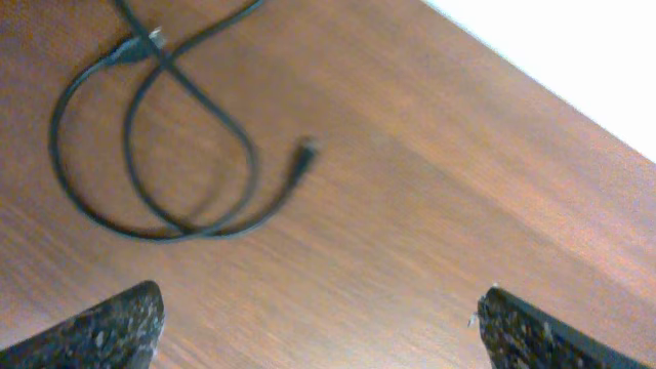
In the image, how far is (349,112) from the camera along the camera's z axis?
316mm

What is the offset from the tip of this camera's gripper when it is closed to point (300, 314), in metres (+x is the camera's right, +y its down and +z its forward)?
(-0.023, 0.077, 0.190)

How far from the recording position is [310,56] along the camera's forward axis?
316 mm

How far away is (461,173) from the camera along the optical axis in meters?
0.33

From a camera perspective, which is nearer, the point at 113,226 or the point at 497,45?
the point at 113,226

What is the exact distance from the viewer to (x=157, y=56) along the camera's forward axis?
0.29 metres

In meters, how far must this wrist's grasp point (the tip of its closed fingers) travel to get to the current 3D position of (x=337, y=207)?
0.21

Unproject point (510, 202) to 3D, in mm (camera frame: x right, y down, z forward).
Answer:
(184, 18, 335)

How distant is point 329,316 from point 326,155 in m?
0.14

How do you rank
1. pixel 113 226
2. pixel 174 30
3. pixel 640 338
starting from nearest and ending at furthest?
pixel 113 226 < pixel 174 30 < pixel 640 338

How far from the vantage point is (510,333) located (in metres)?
0.08

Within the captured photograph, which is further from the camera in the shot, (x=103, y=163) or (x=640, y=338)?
(x=640, y=338)

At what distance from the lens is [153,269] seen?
0.27 m

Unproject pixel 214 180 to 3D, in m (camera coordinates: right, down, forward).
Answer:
(-0.098, -0.004, 0.287)

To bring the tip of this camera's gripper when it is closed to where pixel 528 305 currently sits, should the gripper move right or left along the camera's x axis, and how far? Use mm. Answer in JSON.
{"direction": "right", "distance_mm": 50}

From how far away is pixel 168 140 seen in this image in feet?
0.93

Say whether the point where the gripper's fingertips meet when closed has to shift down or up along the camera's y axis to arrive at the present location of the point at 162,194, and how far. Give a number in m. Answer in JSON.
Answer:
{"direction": "up", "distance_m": 0.026}

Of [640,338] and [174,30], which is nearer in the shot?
[174,30]

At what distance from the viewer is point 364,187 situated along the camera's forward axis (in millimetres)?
310

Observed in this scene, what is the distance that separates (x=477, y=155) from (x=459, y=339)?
0.585 ft

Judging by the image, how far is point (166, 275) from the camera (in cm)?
27.0

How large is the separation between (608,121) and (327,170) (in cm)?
32.5

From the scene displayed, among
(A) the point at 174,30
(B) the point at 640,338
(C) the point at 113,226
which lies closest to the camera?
(C) the point at 113,226

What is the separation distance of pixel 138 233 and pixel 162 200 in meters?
0.03

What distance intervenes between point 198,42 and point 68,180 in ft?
0.52

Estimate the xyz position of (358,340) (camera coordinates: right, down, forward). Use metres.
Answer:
(0.026, 0.137, 0.291)

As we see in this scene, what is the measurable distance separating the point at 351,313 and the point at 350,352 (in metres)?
0.03
